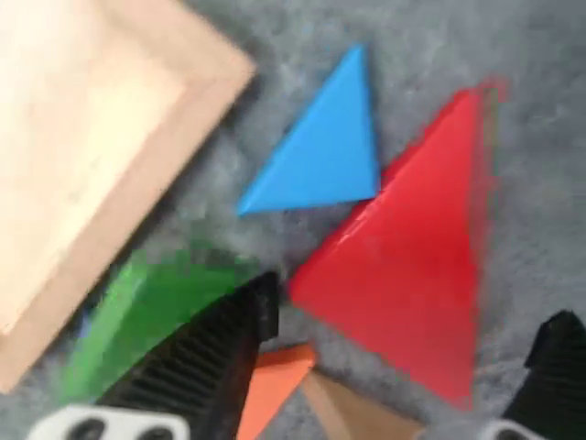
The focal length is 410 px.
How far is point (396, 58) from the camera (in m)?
0.094
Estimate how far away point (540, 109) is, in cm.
9.9
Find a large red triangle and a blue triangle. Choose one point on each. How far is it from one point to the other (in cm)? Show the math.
Large red triangle: at (412, 265), depth ≈ 10.9 cm
Blue triangle: at (324, 160), depth ≈ 9.4 cm
Offset in the image plane ≈ 3.5 cm
Depth offset = 10.9 − 9.4 = 1.5 cm
Distance = √(offset in the image plane² + depth offset²) = √(3.5² + 1.5²) = 3.8 cm
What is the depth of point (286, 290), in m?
0.119
